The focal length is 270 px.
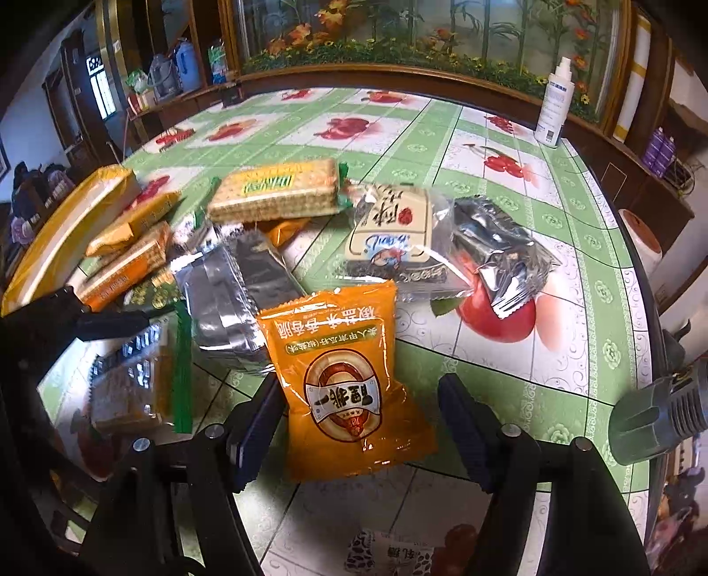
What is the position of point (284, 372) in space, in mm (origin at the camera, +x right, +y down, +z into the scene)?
(-30, 27, 103)

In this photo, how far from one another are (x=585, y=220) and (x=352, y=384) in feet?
0.945

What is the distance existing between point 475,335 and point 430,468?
7.5 centimetres

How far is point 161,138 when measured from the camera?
372 millimetres

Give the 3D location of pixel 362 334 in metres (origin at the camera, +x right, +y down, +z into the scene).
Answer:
(0.001, 0.011, 0.105)

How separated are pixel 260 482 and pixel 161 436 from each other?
6.5 cm

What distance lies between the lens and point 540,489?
9.1cm

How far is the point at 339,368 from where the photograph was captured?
10.4cm

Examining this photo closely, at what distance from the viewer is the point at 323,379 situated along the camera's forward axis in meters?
0.103

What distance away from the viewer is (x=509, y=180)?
234 millimetres

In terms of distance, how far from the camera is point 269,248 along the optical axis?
5.82 inches

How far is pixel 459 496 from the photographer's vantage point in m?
0.096

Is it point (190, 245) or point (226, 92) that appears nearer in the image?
point (190, 245)

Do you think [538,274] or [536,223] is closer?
[538,274]

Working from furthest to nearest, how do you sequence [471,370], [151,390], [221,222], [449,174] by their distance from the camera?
[449,174]
[221,222]
[471,370]
[151,390]

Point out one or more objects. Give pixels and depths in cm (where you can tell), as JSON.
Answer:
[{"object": "white spray bottle", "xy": [551, 102]}, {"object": "cream-labelled pack", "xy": [390, 231], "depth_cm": 12.6}, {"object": "green flowered tablecloth", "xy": [509, 355], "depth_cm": 13.4}, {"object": "orange snack packet", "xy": [350, 381], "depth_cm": 10.3}]

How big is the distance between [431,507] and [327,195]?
0.174 meters

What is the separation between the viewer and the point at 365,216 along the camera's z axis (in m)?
0.136
